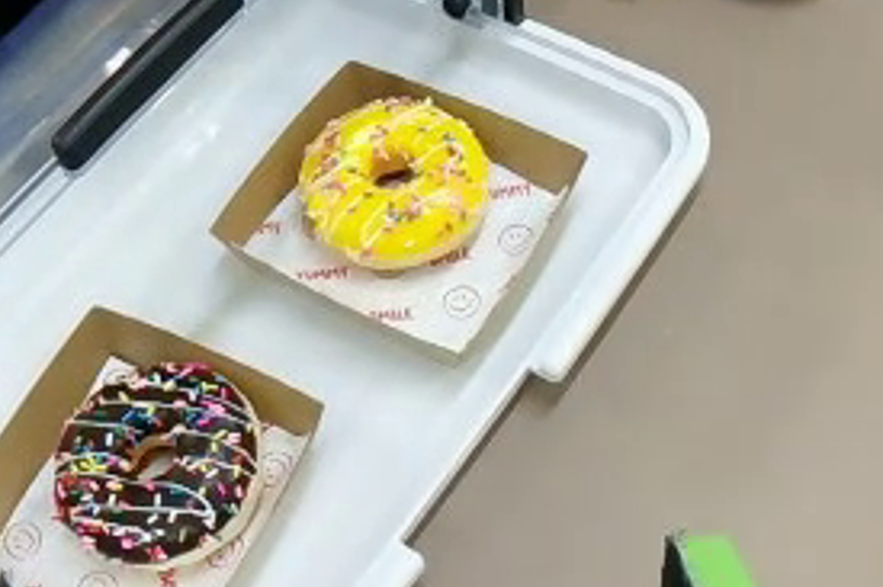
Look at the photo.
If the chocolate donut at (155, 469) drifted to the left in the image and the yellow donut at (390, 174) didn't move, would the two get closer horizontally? no
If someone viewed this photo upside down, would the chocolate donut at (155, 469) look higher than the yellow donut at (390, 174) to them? yes
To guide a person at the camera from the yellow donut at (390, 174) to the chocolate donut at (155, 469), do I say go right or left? left
